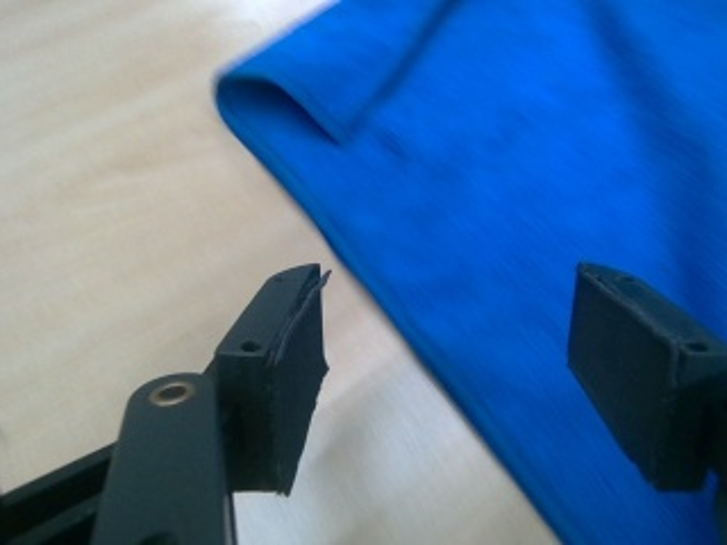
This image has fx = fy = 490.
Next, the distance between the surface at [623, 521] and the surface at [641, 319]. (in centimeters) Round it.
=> Approximately 7 centimeters.
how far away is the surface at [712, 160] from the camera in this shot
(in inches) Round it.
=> Approximately 7 inches.
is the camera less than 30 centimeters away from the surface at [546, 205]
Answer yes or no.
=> Yes.
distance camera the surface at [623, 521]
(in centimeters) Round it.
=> Approximately 11 centimeters.
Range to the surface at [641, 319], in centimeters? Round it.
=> Approximately 8 centimeters.
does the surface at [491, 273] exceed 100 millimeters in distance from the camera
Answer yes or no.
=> Yes.
